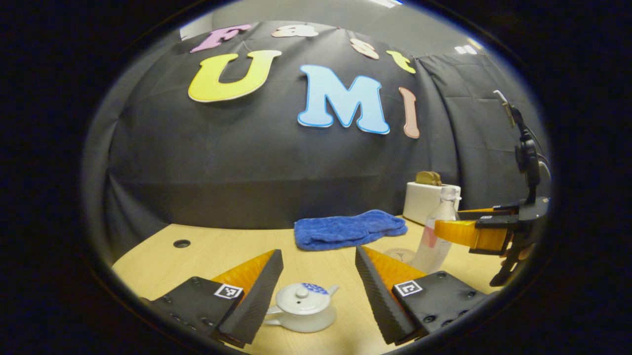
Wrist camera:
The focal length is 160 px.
Tell me how far into the scene the spot at (416, 272) sits, measured from the camera. Give it in cm. Just the number.
Answer: 8.0
Tell me how far into the scene the spot at (288, 219) sits, measured from the camera. Give it in cm. Just the number.
Answer: 51.7
Tell me how far into the scene the spot at (313, 99) sits, measured from the camera. Give it in cm. Just the number.
Answer: 49.3
Tell me how far into the scene the spot at (223, 119) sits, measured from the camera. Give it in cm. Just the number.
Answer: 41.4
Tell me how far into the scene the spot at (411, 129) sits, measured from the camera. Give it in cm. Just the number.
Answer: 64.4
Tell me how far into the scene the spot at (353, 82) sits, measured from the camera. Give it in cm. Just the number.
Answer: 53.0
What depth would a depth sensor at the camera report for the spot at (310, 244), in cm? Just the number.
Answer: 38.4
